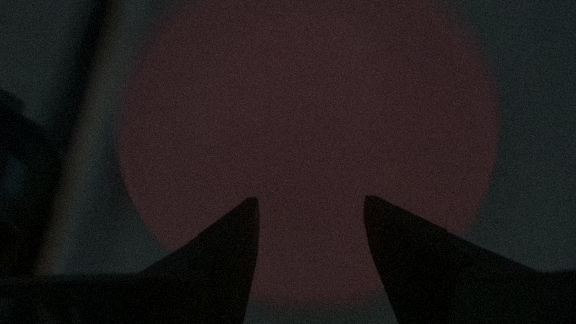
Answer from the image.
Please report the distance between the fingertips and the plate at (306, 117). 11.0 centimetres.
